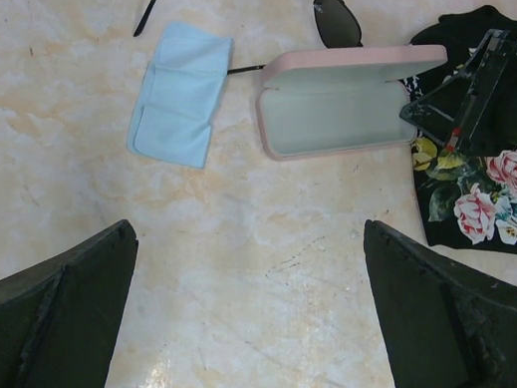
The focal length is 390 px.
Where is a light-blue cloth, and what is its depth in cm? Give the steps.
Position in the image: (177, 101)
Edges: (142, 84), (217, 102)
Apparent span = √((217 - 142)² + (102 - 84)²) = 77 px
Physical span ≈ 6.8 cm
Depth = focal length × physical span / apparent span = 390 × 6.8 / 77 = 34.4 cm
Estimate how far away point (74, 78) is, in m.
0.335
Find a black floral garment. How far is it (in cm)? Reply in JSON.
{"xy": [498, 202], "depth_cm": 39.9}
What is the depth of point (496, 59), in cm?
29.0
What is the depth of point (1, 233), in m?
0.301
